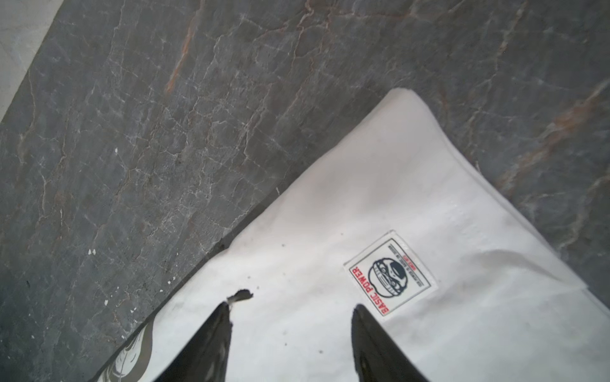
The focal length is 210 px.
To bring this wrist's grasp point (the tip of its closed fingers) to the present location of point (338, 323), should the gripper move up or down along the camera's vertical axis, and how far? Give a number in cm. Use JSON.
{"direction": "down", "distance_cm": 3.6}

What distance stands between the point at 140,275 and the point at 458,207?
0.270m

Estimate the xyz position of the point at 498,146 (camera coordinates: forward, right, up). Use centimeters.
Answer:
(12.2, 11.9, 2.4)

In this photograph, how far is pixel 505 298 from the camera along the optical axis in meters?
0.118

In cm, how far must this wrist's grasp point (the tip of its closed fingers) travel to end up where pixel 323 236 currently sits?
6.3

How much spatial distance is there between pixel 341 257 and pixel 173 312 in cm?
16.3

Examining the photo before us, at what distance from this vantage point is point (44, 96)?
0.798 ft

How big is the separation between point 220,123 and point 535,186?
0.209 meters

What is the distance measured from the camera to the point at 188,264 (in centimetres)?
19.2

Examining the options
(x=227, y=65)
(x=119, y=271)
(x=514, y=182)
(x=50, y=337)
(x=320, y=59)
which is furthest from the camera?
(x=50, y=337)

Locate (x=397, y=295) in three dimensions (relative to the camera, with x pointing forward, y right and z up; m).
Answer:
(0.136, 0.067, -0.062)

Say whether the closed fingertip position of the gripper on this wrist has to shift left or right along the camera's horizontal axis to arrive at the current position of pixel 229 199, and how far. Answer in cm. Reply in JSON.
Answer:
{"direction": "left", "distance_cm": 5.1}

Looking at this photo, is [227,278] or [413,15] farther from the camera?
[227,278]

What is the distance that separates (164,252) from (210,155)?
0.097m

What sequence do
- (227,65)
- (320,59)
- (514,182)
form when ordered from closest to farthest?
(514,182), (320,59), (227,65)

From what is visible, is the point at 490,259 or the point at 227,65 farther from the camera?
the point at 227,65

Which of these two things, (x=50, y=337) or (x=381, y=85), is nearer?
(x=381, y=85)

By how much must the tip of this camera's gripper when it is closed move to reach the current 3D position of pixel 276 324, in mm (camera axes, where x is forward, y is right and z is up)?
(68, -11, -45)

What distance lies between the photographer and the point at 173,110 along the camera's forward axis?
0.190m

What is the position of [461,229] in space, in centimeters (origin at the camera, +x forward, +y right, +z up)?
(12.6, 10.0, -2.1)

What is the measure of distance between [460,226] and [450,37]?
10.5 centimetres

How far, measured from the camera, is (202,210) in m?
0.185

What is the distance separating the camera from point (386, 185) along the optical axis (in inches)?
5.39

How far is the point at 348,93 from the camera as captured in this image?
14.6cm

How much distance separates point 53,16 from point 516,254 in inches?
17.87

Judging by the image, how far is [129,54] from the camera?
0.662ft

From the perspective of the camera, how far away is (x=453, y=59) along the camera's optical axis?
0.417 feet
